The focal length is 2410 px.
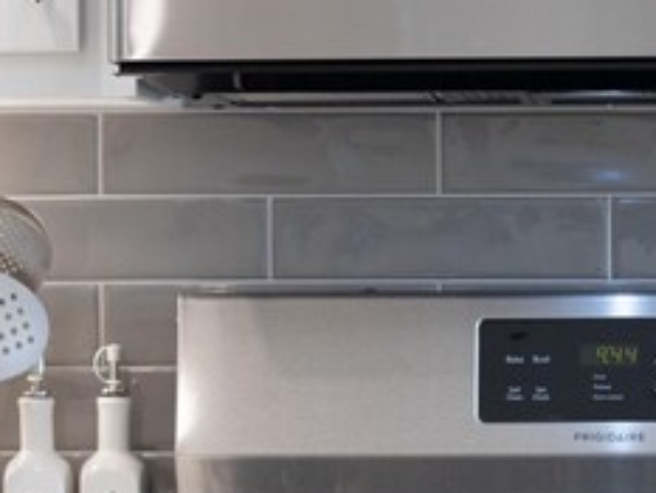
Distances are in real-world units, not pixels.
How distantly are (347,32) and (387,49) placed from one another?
37mm

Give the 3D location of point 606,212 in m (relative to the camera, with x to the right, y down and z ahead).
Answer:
(0.28, -0.03, 2.42)

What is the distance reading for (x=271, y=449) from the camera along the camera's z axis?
92.8 inches

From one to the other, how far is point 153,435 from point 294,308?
23 cm

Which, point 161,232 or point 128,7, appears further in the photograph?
point 161,232

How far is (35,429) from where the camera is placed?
93.9 inches

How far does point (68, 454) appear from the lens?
2.49m

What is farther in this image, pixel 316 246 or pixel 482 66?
pixel 316 246

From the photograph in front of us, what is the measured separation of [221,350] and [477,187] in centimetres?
31

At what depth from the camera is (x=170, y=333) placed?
97.9 inches

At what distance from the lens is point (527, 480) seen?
7.66ft

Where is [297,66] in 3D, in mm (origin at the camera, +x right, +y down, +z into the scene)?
(-26, -156, 2097)

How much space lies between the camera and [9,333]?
235cm

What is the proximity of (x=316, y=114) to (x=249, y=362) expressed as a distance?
27 centimetres

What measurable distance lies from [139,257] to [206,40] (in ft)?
1.49

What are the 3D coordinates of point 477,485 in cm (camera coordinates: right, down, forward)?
(14, 23, 234)

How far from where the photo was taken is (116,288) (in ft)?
8.17

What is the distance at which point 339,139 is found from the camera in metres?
2.46

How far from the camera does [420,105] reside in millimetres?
2429

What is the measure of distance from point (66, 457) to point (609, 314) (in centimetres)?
58

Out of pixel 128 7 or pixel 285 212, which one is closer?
pixel 128 7
